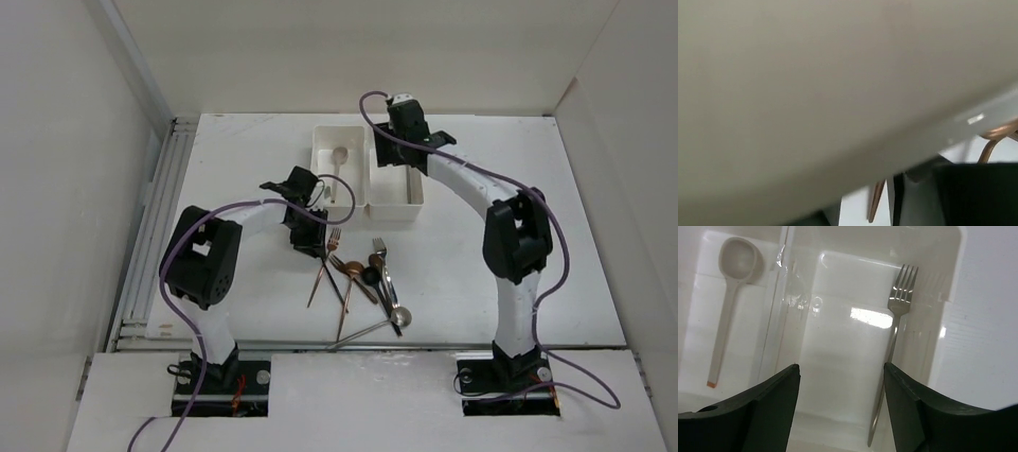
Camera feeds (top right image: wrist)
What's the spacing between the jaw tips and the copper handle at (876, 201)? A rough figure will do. approximately 10 cm
